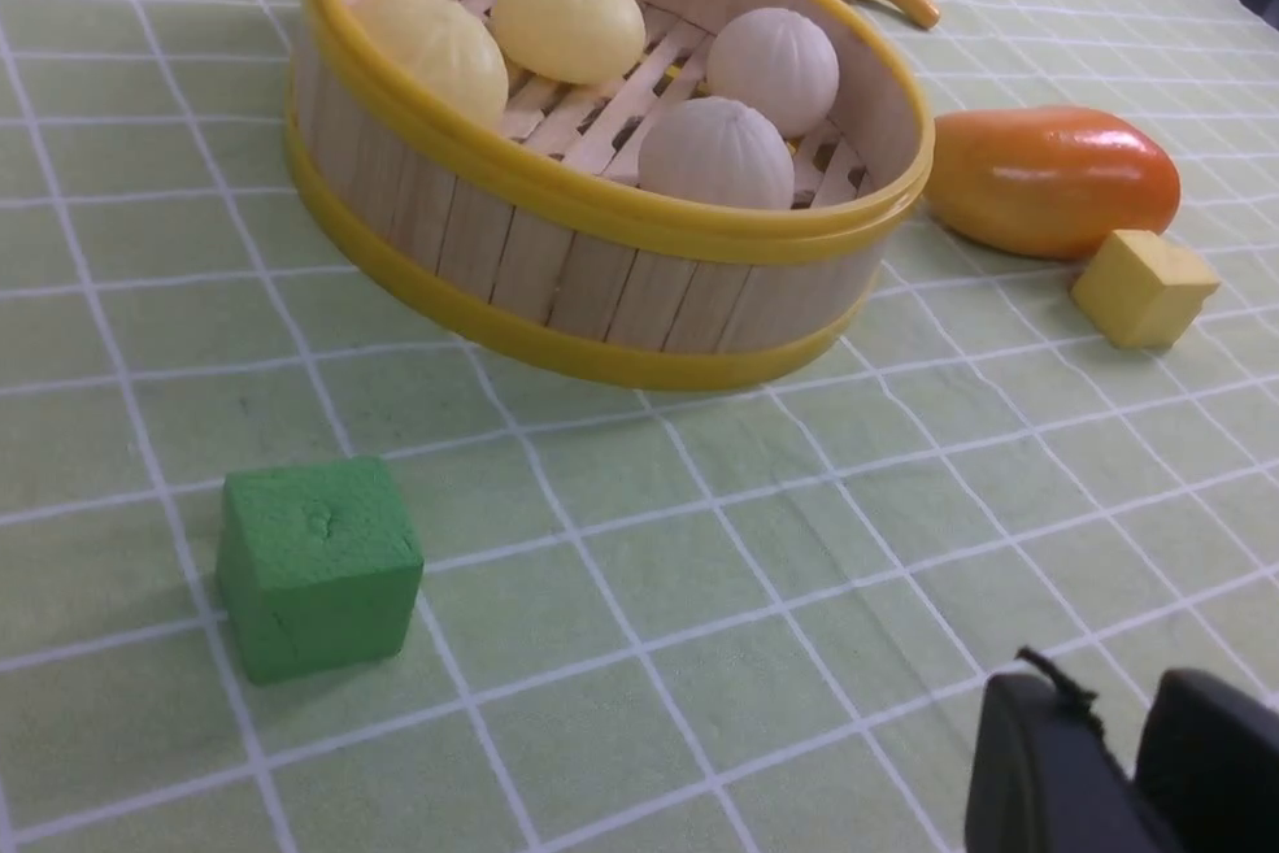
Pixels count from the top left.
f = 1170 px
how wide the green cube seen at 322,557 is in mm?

~46 millimeters

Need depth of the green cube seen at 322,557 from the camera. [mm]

~247 millimeters

